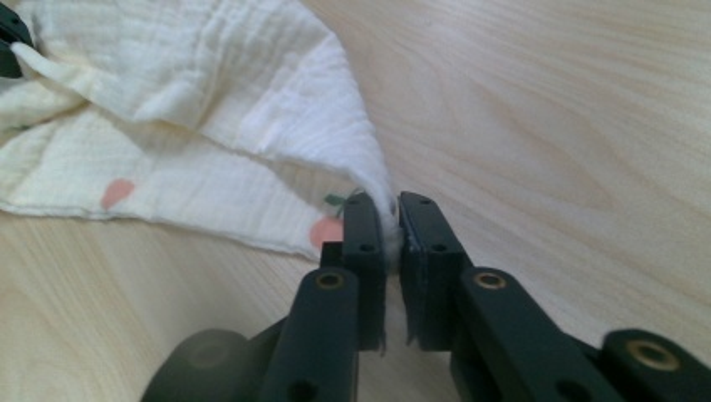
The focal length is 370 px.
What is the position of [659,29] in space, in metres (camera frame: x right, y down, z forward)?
(0.120, -0.067, 0.143)

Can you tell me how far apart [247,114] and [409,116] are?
0.066 meters

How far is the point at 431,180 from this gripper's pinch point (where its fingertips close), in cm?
2.7

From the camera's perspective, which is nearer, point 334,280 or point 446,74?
point 334,280

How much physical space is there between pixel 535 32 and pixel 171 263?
172mm

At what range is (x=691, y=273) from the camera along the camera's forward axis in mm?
98

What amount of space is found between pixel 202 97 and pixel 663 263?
0.552 ft

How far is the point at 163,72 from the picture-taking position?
0.509ft

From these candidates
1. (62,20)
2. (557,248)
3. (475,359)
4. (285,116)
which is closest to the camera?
(475,359)

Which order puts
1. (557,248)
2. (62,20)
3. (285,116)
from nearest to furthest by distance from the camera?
(557,248) → (285,116) → (62,20)

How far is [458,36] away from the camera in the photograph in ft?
0.530

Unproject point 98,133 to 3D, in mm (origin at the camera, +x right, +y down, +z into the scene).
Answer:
(-120, -32, 169)

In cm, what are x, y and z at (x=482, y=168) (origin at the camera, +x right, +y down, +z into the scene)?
(4.4, -1.1, 12.6)

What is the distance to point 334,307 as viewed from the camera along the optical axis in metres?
0.061

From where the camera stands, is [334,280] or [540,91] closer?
[334,280]

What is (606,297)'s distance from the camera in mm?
99

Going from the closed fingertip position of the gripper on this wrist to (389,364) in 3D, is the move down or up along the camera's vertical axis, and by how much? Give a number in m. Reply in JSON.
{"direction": "down", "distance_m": 0.039}

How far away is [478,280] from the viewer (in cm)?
6.8

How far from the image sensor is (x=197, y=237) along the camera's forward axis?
0.133 m

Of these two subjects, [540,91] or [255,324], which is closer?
[255,324]

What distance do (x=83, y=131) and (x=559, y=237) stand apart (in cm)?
20.6

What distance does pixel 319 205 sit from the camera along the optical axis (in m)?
0.113

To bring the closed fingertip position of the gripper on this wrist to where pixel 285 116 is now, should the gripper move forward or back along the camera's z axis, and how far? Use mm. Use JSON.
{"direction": "forward", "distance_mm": 25}

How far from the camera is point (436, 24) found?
0.551 ft

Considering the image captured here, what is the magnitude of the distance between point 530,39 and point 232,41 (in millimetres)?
123

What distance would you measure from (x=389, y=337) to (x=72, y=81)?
18.9 cm

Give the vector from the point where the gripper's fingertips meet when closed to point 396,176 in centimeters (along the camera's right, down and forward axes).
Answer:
(0.6, -1.5, 1.7)
